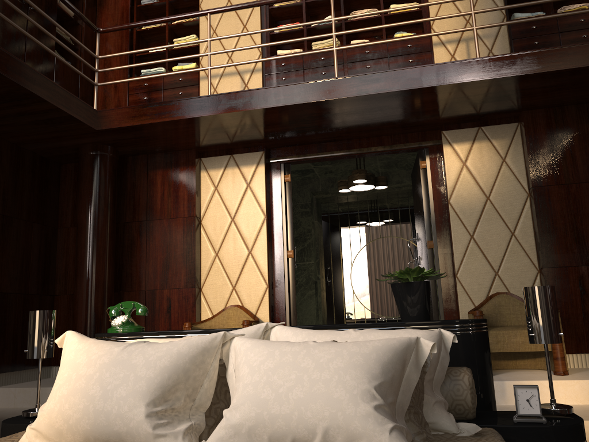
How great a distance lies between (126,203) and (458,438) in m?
3.86

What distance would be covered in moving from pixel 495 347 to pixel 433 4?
94.8 inches

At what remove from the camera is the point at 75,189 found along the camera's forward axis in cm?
470

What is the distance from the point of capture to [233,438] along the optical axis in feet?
3.64

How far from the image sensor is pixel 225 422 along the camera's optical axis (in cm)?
112

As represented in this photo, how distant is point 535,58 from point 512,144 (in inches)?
32.1

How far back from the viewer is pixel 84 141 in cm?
423

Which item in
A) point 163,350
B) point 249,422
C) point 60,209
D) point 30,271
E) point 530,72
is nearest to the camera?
point 249,422

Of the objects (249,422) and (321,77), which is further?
(321,77)

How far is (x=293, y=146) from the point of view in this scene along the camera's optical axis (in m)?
4.55

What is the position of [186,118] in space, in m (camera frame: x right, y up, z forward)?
(-0.82, 0.77, 3.84)

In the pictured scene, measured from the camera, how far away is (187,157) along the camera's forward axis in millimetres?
4508

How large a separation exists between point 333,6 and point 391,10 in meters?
0.43

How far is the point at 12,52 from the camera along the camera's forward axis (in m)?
4.02

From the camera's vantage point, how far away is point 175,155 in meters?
4.54

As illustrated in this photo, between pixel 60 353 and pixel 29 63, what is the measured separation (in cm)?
247

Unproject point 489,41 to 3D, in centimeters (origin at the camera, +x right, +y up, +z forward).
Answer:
(160, 148, 419)

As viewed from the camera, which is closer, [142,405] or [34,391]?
[142,405]

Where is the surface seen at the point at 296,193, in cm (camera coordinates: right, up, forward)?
(2, 32, 600)

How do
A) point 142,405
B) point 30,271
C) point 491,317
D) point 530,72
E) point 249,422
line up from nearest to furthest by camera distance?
point 249,422 < point 142,405 < point 530,72 < point 491,317 < point 30,271

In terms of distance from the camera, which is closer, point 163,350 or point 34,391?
point 163,350

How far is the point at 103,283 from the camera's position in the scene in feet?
13.5

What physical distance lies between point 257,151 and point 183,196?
0.76 metres
